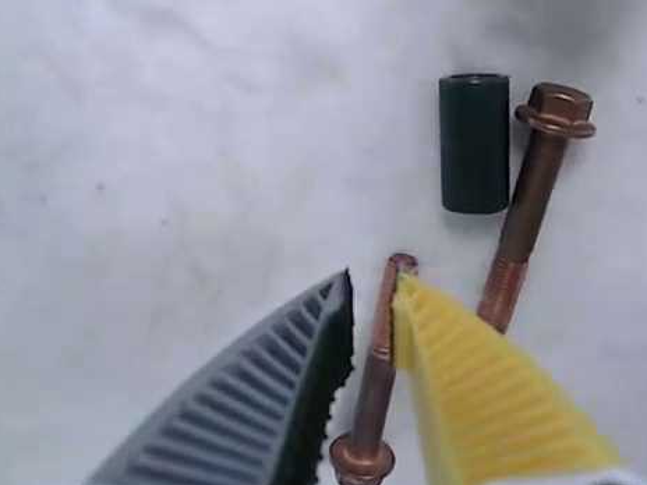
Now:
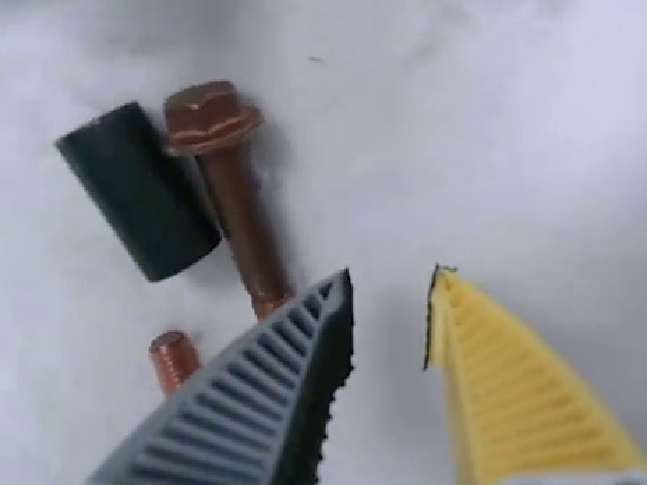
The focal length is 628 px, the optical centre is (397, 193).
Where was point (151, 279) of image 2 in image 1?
[445, 207]
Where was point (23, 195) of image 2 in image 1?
[365, 107]
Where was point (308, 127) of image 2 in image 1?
[608, 146]
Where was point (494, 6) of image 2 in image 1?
out of view
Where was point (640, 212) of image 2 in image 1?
out of view
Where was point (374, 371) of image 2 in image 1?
[553, 347]
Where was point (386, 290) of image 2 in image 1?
[596, 289]
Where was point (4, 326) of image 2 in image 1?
[285, 200]
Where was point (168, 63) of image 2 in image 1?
[534, 58]
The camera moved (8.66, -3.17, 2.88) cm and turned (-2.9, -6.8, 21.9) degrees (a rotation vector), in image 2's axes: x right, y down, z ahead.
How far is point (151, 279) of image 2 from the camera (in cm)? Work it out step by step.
Same point in image 1: (445, 207)
Lens distortion: small
Without the rotation = (445, 207) rotated by (2.9, 6.8, -21.9) degrees = (515, 142)
Disparity in x = 515 - 151 = 364 px
Pixels from centre = 515 - 397 = 118 px
Depth = (focal length * move right - pixels from centre * move ahead) / disparity = (628 * 8.66 - 118 * 2.88) / 364 = (5438.48 - 339.84) / 364 = 5098.64 / 364 = 14.0 cm
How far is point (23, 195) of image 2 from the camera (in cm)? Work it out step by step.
Same point in image 1: (365, 107)
Lens distortion: small
Without the rotation = (365, 107) rotated by (2.9, 6.8, -21.9) degrees = (402, 80)
Disparity in x = 402 - 23 = 379 px
Pixels from centre = 402 - 397 = 5 px
Depth = (focal length * move right - pixels from centre * move ahead) / disparity = (628 * 8.66 - 5 * 2.88) / 379 = (5438.48 - 14.4) / 379 = 5424.08 / 379 = 14.3 cm
